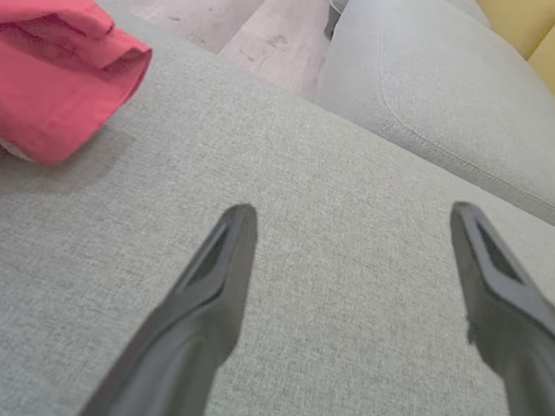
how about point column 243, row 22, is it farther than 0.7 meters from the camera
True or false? True
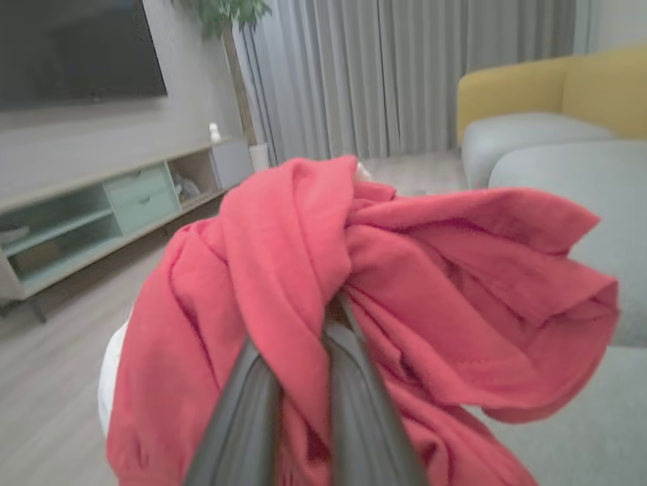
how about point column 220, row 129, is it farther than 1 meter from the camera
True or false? True
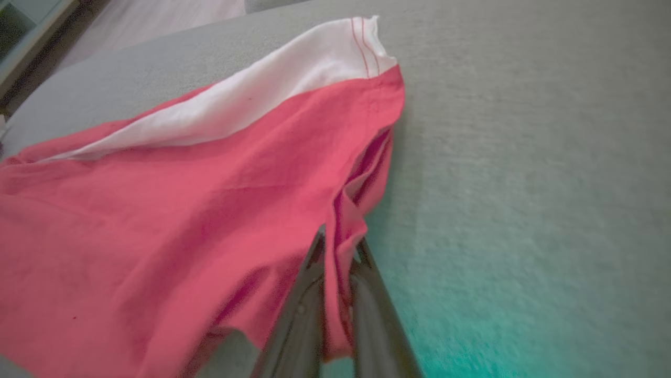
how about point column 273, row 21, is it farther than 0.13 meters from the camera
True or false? True
